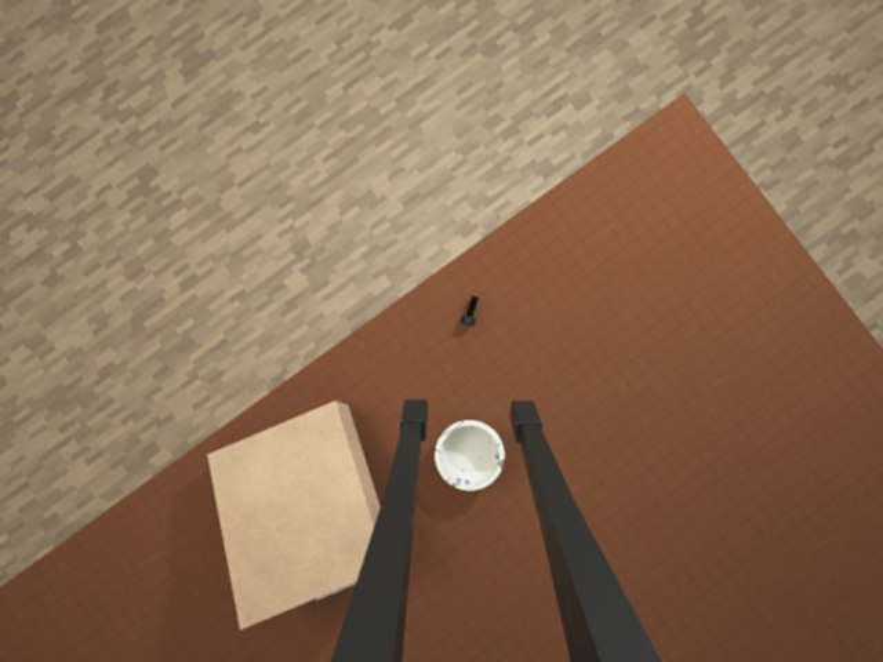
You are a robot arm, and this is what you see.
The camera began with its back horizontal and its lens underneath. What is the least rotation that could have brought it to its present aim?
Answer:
Around 2 deg.
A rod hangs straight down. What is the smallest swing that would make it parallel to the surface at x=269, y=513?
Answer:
Around 73 deg.
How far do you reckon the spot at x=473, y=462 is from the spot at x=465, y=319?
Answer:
Around 14 centimetres.
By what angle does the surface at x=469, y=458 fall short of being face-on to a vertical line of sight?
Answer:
Around 0 deg.
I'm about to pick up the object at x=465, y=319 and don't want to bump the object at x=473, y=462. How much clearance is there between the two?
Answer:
Around 9 centimetres.
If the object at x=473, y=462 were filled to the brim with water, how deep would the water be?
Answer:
Around 2 centimetres.
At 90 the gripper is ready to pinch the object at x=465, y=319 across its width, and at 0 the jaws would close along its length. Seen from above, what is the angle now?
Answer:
Around 73 deg.
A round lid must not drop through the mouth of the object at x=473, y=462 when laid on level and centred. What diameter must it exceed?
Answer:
Around 6 centimetres.
